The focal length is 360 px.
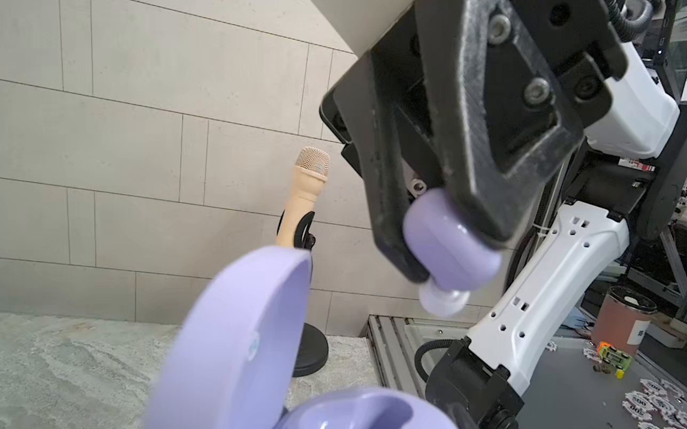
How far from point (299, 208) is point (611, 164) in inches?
14.41

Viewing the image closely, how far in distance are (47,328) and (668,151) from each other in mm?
790

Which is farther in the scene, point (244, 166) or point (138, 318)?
point (138, 318)

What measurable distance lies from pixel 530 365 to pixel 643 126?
0.759 ft

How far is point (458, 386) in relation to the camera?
0.34 m

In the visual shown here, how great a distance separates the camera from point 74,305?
0.64 metres

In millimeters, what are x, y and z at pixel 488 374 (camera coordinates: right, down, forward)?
(141, 145, 335)

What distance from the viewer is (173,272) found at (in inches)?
25.09

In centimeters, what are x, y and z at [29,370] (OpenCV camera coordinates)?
(-38.4, 17.9, 46.5)

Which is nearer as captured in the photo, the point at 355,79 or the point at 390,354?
the point at 355,79

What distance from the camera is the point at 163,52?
540 mm

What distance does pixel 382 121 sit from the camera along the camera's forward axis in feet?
0.35

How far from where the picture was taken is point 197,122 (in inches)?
22.53

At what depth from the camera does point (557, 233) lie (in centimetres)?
36.6

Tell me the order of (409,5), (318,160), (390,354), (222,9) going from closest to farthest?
(409,5) → (318,160) → (222,9) → (390,354)

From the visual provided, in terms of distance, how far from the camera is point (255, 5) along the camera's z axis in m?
0.53

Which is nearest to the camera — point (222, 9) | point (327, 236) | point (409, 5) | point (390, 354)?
point (409, 5)

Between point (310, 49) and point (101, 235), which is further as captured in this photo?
point (101, 235)

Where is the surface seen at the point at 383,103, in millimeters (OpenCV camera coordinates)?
(13, -33, 113)

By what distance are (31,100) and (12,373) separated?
0.34 meters

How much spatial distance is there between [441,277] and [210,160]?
0.57 m

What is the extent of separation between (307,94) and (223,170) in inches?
6.94

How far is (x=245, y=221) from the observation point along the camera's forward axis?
62.6 centimetres
